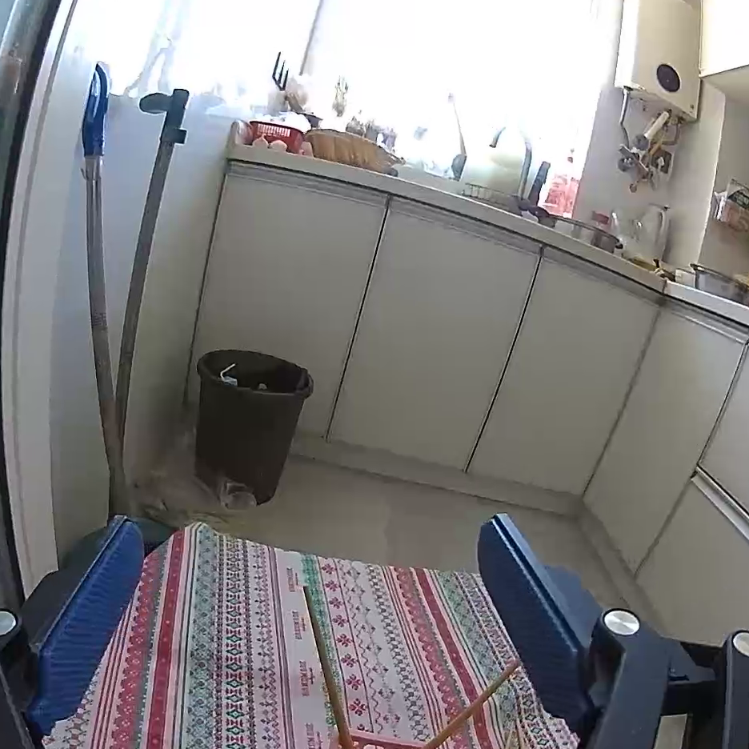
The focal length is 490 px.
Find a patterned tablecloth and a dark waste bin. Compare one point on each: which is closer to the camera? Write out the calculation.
Patterned tablecloth: pixel (218, 681), depth ≈ 40.5 cm
Dark waste bin: pixel (252, 421), depth ≈ 101.7 cm
Depths: 40.5 < 101.7
Closer to the camera: patterned tablecloth
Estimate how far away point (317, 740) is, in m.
0.364
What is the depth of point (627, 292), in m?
1.112
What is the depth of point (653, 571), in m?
0.913
